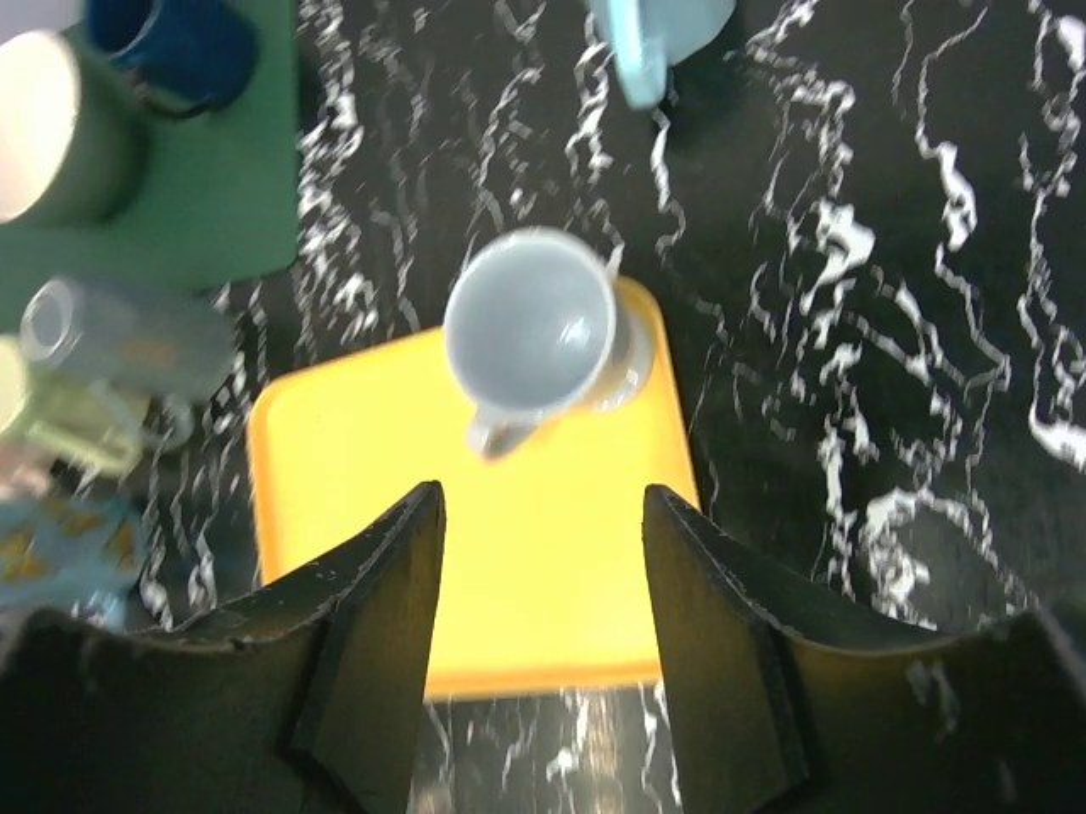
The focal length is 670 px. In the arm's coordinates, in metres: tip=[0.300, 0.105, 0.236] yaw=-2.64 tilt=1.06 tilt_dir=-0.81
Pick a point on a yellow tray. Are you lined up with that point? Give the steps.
Yellow tray: pixel (545, 609)
Where the gripper would land if lowered vertically: (725, 502)
Gap right in the picture ≈ -0.105 m
Gap up in the picture ≈ -0.060 m
Picture right, in the arm's axes = (cos(yaw), sin(yaw)) = (cos(-2.64), sin(-2.64)) = (-0.877, -0.481)
Picture up, in the arm's axes = (-sin(yaw), cos(yaw)) = (0.481, -0.877)
Move = gap right × picture right + gap up × picture up = -0.105 × (-0.877, -0.481) + (-0.060) × (0.481, -0.877) = (0.063, 0.103) m
Target = tip + move = (0.300, 0.105) + (0.063, 0.103) = (0.363, 0.208) m
Length of the move = √(0.063² + 0.103²) = 0.121 m
Lined up (within 0.02 m)? 0.121 ≥ 0.02, so no
